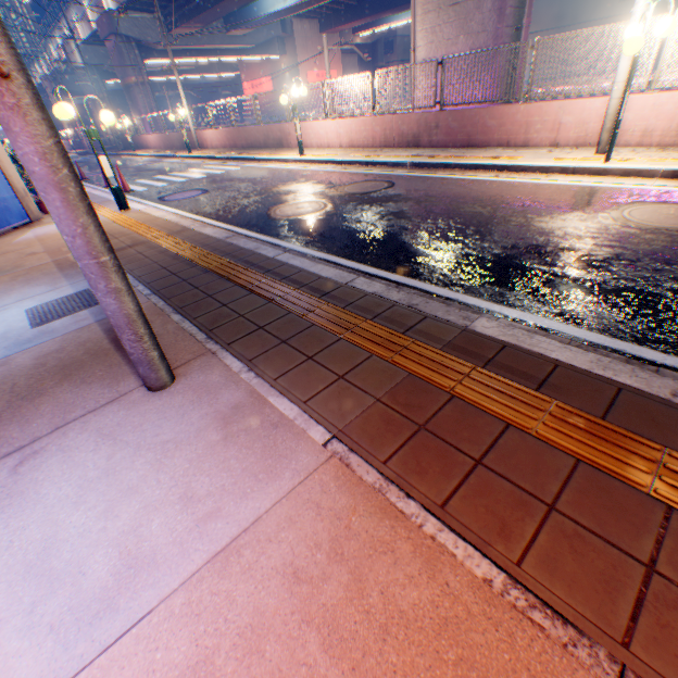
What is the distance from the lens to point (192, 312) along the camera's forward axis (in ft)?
11.4

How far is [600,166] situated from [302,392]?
7796 millimetres

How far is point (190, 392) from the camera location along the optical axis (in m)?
2.46

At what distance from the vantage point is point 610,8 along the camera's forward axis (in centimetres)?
3574

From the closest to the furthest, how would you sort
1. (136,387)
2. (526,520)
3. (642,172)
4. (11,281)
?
(526,520) → (136,387) → (11,281) → (642,172)

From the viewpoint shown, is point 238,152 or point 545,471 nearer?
point 545,471

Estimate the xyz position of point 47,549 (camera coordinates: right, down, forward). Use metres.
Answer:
(-1.37, 0.99, 1.64)

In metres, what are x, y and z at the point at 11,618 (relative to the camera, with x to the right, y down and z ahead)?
(-1.33, 1.13, 1.42)

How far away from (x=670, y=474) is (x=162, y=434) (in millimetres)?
2686

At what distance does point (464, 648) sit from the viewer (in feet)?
3.94

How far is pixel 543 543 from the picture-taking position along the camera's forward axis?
1.43m

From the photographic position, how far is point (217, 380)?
254cm

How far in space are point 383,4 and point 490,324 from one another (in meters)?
41.8

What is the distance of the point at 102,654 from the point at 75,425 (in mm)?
1475

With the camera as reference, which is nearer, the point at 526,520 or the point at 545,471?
the point at 526,520

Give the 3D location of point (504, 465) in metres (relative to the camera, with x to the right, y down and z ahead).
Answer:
(0.83, 0.63, 1.74)

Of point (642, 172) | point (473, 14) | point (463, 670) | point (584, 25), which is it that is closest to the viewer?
point (463, 670)

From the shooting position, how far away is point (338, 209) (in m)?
7.04

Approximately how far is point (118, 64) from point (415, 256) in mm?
38501

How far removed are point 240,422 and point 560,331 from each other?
2.65 meters

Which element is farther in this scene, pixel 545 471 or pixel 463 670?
pixel 545 471

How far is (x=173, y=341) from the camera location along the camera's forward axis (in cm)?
306

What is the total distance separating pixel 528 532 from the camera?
1.47m
